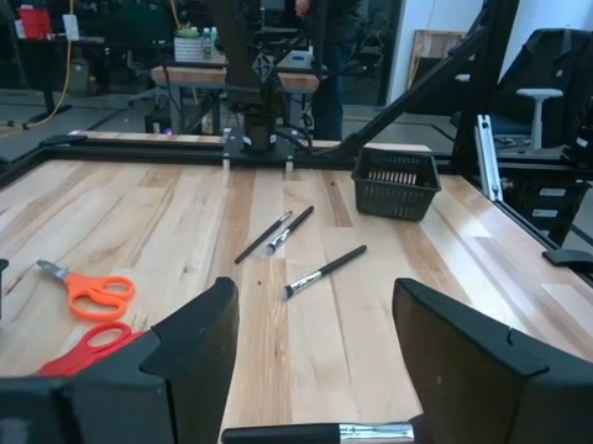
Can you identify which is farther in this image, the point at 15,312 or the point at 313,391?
the point at 15,312

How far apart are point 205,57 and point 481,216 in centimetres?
180.3

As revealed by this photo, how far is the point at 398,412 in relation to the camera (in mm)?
270

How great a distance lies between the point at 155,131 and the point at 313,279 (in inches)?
92.33

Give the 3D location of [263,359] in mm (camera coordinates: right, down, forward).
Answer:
(-25, 106, 306)

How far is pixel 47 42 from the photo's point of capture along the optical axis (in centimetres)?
334.9

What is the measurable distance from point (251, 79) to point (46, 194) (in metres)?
0.341

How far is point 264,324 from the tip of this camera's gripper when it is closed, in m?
0.243

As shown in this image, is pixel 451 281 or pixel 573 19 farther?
pixel 573 19

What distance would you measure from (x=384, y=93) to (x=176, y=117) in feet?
10.409

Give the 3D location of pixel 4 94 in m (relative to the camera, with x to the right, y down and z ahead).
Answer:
(-3.258, -1.425, 4.345)

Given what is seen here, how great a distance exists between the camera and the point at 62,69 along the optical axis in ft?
12.286

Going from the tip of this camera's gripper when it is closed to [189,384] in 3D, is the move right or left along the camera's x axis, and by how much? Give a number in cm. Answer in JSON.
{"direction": "left", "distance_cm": 2.5}

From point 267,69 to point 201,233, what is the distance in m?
0.303

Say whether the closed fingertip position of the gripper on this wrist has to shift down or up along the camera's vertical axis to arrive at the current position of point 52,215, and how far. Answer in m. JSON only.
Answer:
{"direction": "up", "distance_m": 0.029}

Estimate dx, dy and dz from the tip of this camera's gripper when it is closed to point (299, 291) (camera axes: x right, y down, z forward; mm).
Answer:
(-5, 48, 279)

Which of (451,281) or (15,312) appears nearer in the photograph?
(15,312)

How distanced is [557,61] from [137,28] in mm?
3194

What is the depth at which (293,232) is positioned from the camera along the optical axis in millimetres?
494

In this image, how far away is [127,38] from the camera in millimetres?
3449

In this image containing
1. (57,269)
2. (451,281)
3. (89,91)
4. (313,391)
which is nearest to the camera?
(313,391)

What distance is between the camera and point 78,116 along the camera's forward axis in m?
3.726

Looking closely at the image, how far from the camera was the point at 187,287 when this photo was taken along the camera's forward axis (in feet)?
1.246

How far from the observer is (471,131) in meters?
0.683

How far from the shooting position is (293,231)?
0.498m

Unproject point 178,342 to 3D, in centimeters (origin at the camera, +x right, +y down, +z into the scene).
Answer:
(-2.0, 2.1, 6.7)

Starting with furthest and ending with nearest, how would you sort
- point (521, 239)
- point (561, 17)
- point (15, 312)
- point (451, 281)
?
point (561, 17) → point (521, 239) → point (451, 281) → point (15, 312)
